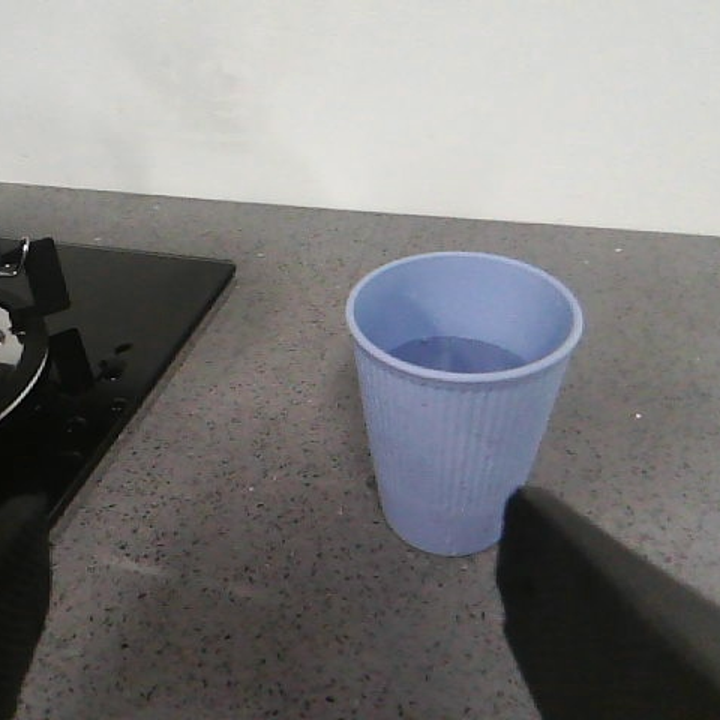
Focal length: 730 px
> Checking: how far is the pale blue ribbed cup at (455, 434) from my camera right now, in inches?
10.0
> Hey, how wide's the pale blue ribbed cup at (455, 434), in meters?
0.071
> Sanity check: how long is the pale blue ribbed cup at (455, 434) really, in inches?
4.7
